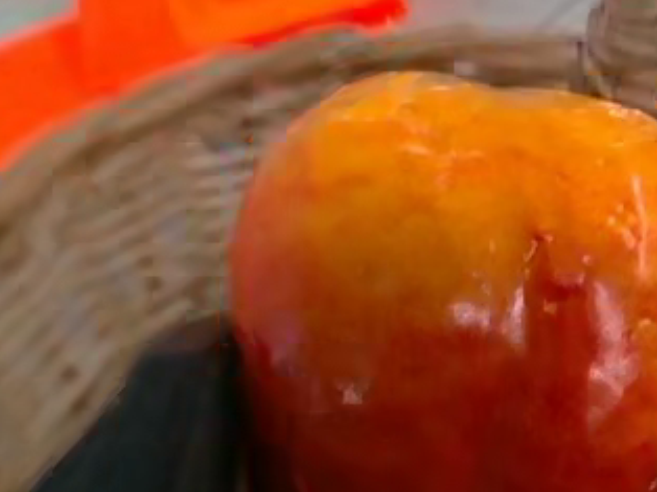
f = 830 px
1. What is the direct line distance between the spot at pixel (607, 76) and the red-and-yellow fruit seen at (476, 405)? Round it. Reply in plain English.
Straight-line distance, the spot at pixel (607, 76) to the red-and-yellow fruit seen at (476, 405): 15cm.
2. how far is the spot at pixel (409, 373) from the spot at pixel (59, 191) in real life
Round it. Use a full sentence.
The direct distance between the spot at pixel (59, 191) and the spot at pixel (409, 373) works out to 16cm.
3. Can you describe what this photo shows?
A shiny fruit, yellow-orange on top and deep red below, is seen close up in front of a woven basket. A dark, blurry shape is at the lower left, next to the fruit. Something bright orange can be seen beyond the basket's rim at the upper left.
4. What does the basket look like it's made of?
Woven wicker or a similar material
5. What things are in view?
A shiny fruit, a woven basket, a dark blurry shape and something bright orange in the background.
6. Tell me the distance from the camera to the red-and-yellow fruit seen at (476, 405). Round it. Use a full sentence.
Measured from the camera, the red-and-yellow fruit seen at (476, 405) is 7cm away.
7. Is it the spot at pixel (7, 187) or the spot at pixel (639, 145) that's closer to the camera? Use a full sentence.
Of the spot at pixel (7, 187) and the spot at pixel (639, 145), the one in front from the camera's view is the spot at pixel (639, 145).
